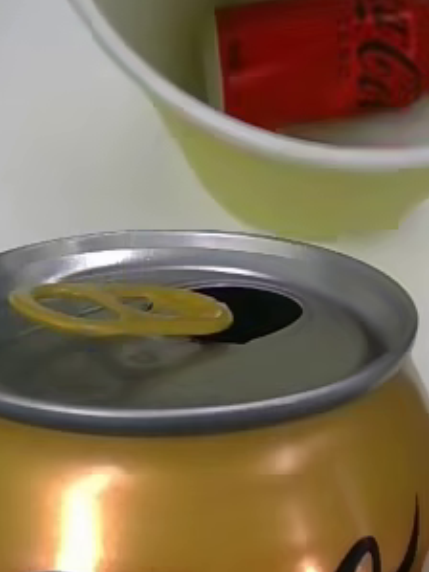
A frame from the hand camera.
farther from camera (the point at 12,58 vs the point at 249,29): the point at 12,58
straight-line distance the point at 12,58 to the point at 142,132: 10cm
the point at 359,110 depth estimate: 43cm
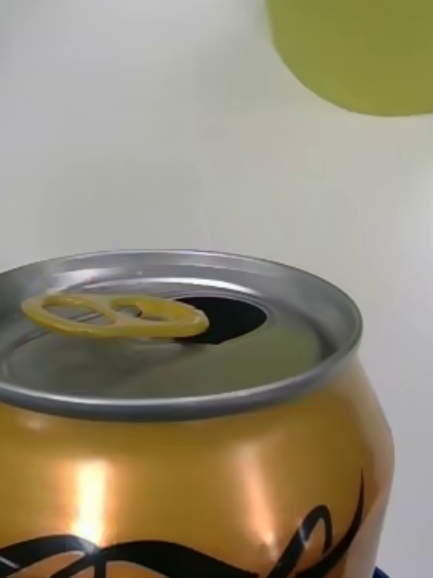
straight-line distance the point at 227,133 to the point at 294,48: 6cm
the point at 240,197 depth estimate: 40cm
